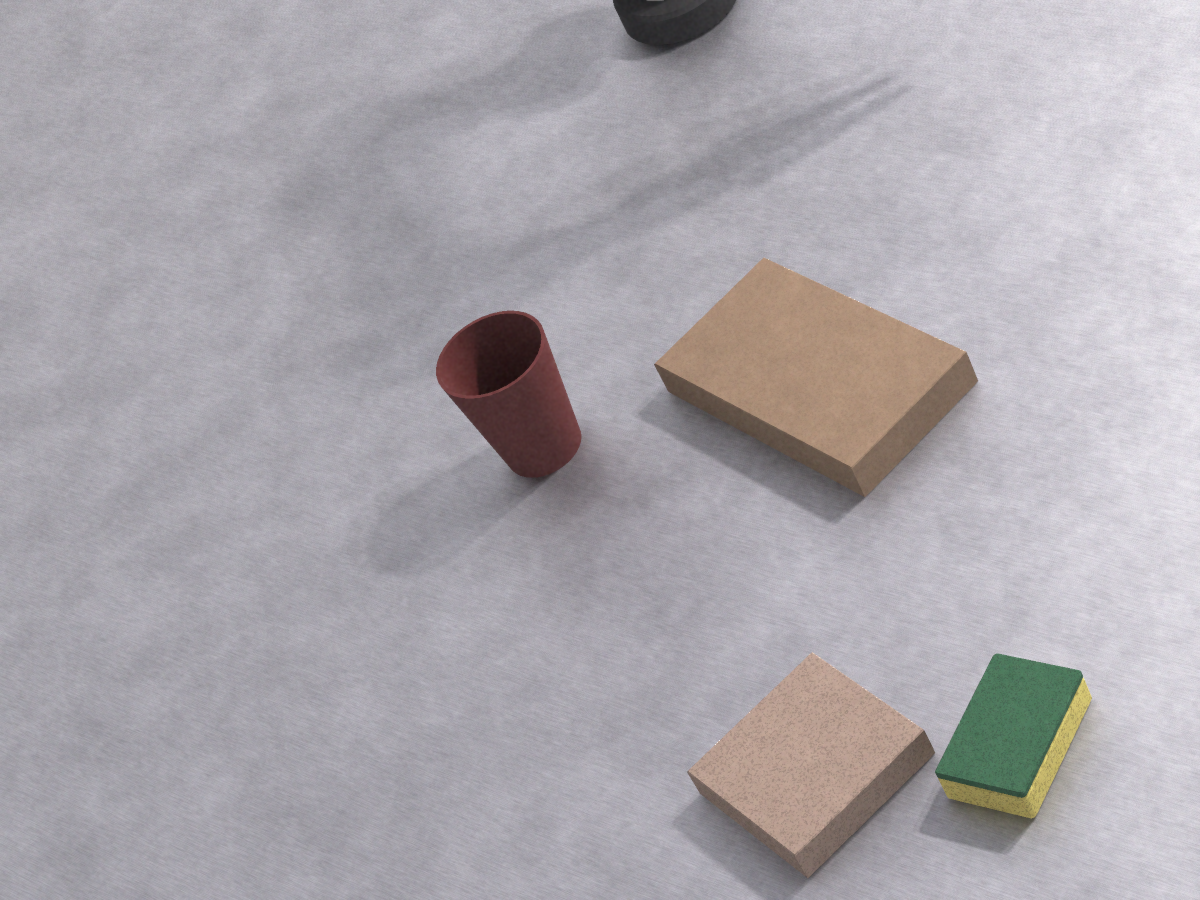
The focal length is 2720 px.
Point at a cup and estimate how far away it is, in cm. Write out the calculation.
Location: (511, 391)
Endpoints: (477, 319), (535, 476)
Apparent span = √((535 - 477)² + (476 - 319)²) = 167 px
Physical span ≈ 13.1 cm
Distance = focal length · physical span / apparent span = 2720 · 13.1 / 167 = 213.4 cm
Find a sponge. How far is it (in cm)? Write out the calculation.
Location: (1014, 735)
Endpoints: (980, 805), (1047, 664)
Apparent span = √((1047 - 980)² + (805 - 664)²) = 156 px
Physical span ≈ 10.5 cm
Distance = focal length · physical span / apparent span = 2720 · 10.5 / 156 = 183.1 cm
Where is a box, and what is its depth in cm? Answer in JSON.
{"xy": [817, 375], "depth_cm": 205.1}
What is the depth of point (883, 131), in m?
2.264
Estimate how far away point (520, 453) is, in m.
2.117
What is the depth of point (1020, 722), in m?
1.772
